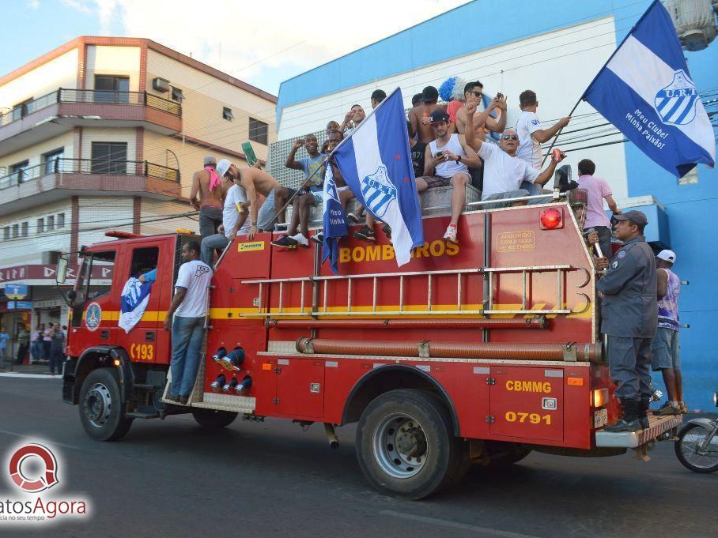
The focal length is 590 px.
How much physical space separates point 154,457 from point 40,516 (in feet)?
7.14

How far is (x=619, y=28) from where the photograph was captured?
545 inches

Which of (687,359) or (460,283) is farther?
(687,359)

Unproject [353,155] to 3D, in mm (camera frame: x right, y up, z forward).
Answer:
(-57, 1114, 5800)

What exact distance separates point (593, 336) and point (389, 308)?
184 cm

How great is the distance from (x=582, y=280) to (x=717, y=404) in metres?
3.21

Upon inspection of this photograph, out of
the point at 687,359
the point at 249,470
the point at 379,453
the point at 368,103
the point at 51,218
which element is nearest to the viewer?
the point at 379,453

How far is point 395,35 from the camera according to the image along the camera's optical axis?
18.2m

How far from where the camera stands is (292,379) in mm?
6076

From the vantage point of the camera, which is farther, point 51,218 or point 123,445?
point 51,218

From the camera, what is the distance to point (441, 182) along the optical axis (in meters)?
5.84

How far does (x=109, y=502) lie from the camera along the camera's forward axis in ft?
17.0

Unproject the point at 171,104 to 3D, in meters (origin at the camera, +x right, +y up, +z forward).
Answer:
(-9.20, 8.10, 29.41)

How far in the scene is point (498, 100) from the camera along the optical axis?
6871mm

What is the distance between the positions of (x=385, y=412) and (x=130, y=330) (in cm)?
413

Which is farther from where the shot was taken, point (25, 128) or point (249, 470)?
point (25, 128)

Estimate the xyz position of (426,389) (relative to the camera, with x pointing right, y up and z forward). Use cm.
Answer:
(61, -110, 535)

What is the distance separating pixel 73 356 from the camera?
8486 millimetres

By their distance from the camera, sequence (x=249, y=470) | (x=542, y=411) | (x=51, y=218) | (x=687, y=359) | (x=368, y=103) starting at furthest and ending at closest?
(x=51, y=218) > (x=368, y=103) > (x=687, y=359) > (x=249, y=470) > (x=542, y=411)

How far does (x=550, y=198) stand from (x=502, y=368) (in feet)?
5.05

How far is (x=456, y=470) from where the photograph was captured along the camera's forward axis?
201 inches

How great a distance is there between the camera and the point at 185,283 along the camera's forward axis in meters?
6.92

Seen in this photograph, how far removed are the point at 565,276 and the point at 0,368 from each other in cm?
2605
